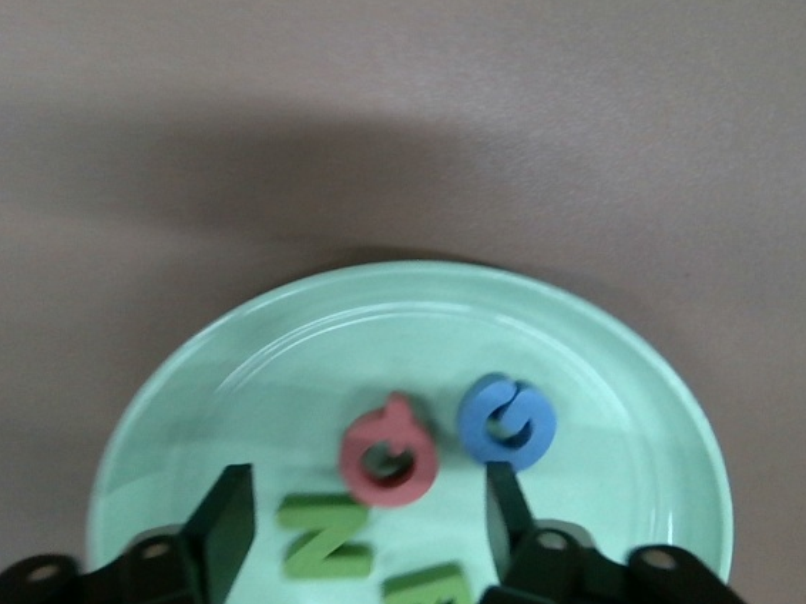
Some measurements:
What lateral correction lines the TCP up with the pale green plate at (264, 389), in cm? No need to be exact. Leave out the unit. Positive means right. -3
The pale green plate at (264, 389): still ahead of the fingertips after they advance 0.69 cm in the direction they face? Yes
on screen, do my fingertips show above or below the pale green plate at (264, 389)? Below
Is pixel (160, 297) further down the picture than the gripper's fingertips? No
